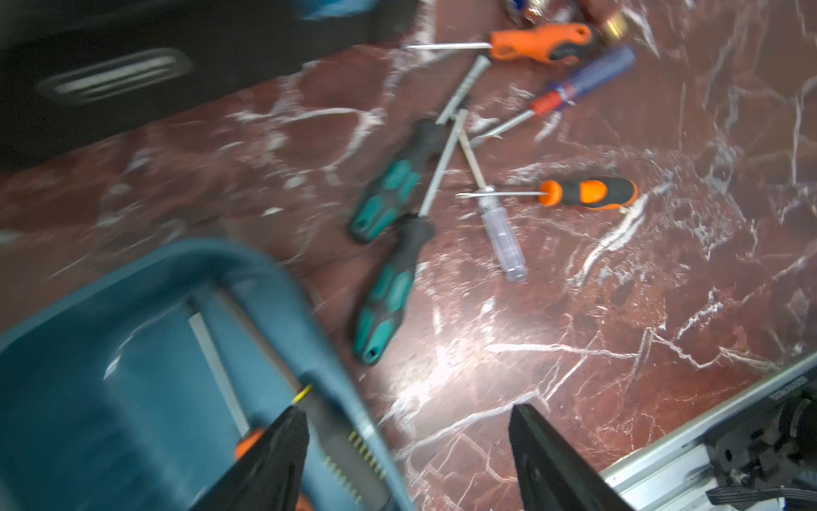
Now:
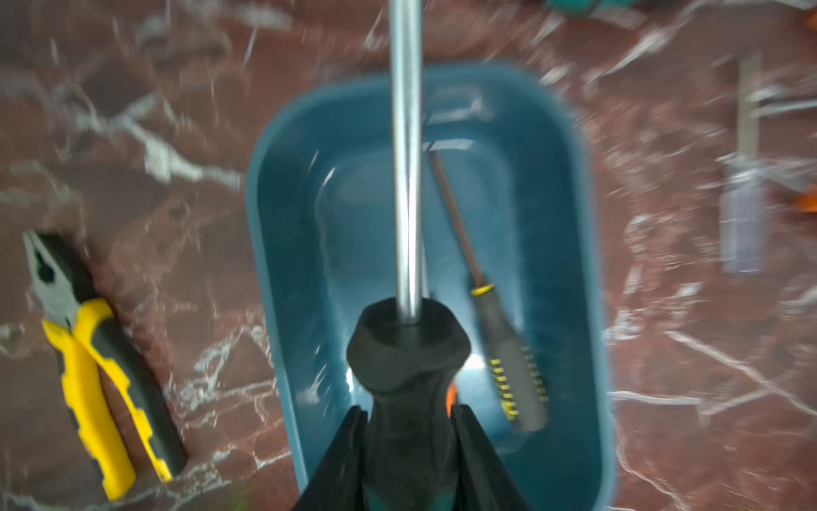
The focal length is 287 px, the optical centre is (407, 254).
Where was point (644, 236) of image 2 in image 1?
[433, 278]
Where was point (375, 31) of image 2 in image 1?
[110, 209]
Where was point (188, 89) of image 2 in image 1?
out of view
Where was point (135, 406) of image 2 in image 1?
out of view
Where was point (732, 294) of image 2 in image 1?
[526, 291]
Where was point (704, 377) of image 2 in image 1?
[534, 368]
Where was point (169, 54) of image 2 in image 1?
out of view
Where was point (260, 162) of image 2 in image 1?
out of view
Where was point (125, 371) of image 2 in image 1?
out of view
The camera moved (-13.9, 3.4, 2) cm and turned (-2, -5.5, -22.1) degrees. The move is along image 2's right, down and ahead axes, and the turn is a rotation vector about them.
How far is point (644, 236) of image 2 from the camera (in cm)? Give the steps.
In image 1: (433, 278)
Lens distortion: small
Without the rotation = (433, 278) rotated by (2, 5.5, 22.1) degrees = (451, 282)
Parallax in x = 451 - 644 = -193 px
Pixels from centre = 451 - 407 = 44 px
Depth = (focal length * move right - pixels from centre * move ahead) / parallax = (287 * (-13.9) - 44 * 2) / (-193) = (-3989.3 - 88) / (-193) = -4077.3 / (-193) = 21.1 cm
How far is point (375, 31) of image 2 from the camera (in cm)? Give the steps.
In image 1: (110, 209)
Lens distortion: small, but non-square pixels can throw off triangulation
Depth by eye ≈ 19.4 cm
